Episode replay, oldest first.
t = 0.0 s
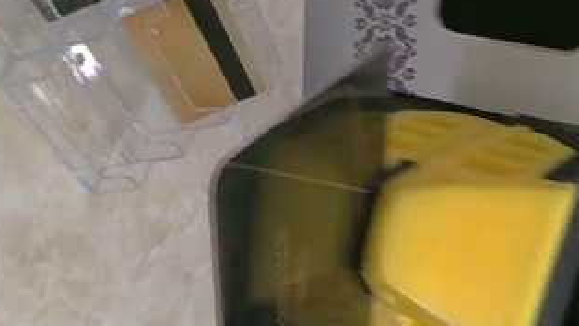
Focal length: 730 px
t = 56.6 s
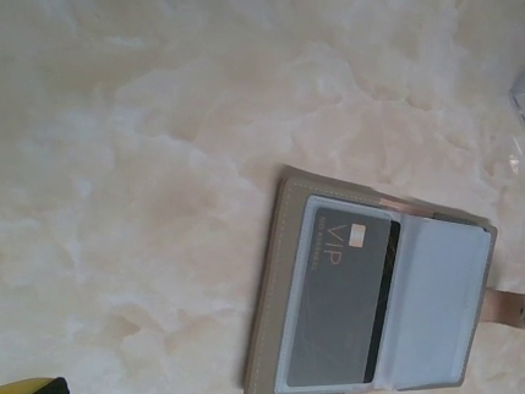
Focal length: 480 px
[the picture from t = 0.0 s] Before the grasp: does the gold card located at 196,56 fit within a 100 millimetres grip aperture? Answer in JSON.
{"result": true}
